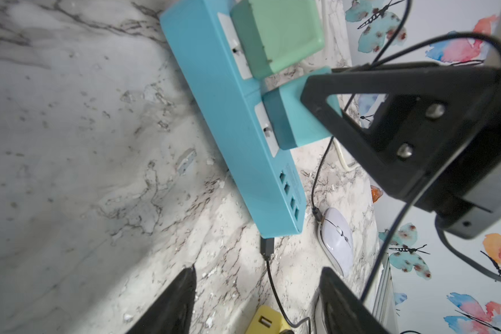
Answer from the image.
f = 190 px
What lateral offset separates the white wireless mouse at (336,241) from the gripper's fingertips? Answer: 106 mm to the right.
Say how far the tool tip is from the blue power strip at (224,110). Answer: 87 mm.
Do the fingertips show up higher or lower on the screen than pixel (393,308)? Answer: Higher.
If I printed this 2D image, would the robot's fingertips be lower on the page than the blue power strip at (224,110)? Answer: Yes.
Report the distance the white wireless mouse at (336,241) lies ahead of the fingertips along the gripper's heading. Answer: 118 mm.
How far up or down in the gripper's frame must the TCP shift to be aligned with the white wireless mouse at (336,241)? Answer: 106 mm down.
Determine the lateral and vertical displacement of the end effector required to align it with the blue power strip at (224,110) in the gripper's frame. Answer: 19 mm to the left, 63 mm up.
